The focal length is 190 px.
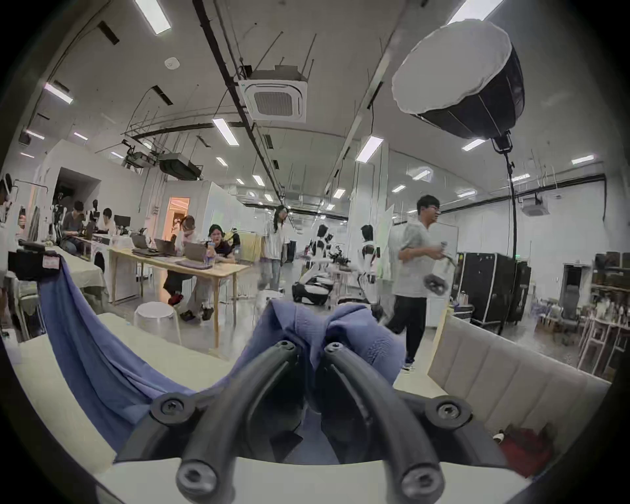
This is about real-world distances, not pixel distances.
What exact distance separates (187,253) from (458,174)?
29.303 feet

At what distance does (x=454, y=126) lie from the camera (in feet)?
1.880

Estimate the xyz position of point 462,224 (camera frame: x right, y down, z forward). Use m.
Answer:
(6.076, -1.140, 6.088)

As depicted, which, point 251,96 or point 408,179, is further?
point 408,179

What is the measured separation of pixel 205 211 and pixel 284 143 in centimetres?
393.0

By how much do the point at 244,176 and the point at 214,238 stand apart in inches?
291.72

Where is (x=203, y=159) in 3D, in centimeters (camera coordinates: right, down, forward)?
(-519.8, -428.7, 699.3)

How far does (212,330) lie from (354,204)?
16.942 feet

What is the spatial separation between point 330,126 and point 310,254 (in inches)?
167.13

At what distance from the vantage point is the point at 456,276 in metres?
3.539

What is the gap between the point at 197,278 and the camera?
2010 mm

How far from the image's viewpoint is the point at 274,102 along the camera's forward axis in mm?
2277

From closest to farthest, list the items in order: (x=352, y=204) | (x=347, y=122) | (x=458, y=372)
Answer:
(x=458, y=372) → (x=347, y=122) → (x=352, y=204)

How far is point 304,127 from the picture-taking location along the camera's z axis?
5.273 meters

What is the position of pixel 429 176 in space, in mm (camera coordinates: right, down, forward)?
(4675, -3101, 6313)

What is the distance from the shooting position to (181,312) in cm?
186.5

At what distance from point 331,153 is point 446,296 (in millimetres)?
6300

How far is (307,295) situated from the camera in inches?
134.11

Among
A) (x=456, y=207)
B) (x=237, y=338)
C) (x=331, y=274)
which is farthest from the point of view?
(x=456, y=207)

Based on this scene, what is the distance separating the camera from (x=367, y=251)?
2.607 meters

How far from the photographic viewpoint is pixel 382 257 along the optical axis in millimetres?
3304

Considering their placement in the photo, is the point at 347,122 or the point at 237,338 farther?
the point at 347,122
